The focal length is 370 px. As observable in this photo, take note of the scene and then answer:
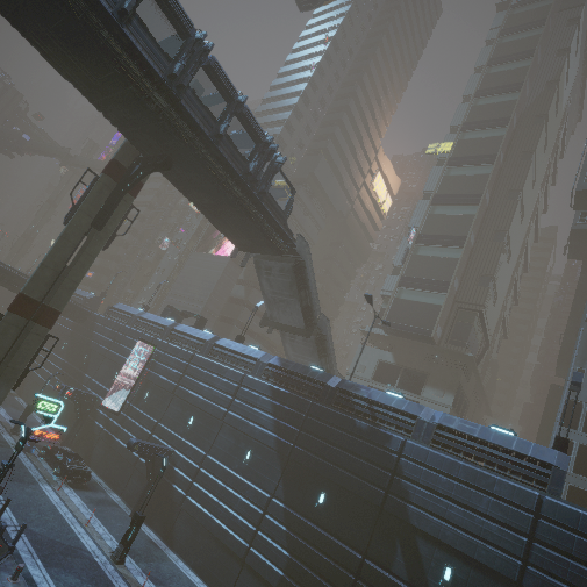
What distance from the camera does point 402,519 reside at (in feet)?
56.4

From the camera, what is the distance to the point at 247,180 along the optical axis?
21.6 meters

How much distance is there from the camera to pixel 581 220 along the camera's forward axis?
4264cm

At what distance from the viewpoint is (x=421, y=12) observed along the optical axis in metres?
76.8

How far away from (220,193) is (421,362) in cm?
2922

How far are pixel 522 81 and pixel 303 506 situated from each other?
5693 cm

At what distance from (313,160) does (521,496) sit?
5322cm

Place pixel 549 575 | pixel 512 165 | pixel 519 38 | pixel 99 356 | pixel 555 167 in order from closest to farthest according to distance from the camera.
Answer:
pixel 549 575
pixel 99 356
pixel 512 165
pixel 519 38
pixel 555 167

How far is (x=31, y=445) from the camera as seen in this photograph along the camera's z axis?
26719mm

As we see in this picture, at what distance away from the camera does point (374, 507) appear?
18182mm

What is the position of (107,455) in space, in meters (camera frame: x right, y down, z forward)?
(-15.34, 13.36, 29.28)

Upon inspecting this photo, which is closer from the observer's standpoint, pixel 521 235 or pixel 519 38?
pixel 521 235

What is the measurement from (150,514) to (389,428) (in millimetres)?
17599

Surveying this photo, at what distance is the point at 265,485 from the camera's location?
21.5 meters

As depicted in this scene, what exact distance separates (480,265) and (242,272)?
3092 centimetres

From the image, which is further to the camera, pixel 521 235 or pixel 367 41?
pixel 367 41

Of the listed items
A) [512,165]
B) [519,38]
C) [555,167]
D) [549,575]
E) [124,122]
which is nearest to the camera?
[549,575]

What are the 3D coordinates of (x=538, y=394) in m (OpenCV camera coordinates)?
(47.60, 19.95, 72.47)

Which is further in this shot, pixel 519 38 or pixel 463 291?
pixel 519 38

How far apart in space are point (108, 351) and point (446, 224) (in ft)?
131

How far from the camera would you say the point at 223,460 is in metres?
23.8

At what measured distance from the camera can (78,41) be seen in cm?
1582

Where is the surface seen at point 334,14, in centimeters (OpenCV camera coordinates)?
(677, -4717, 6730)
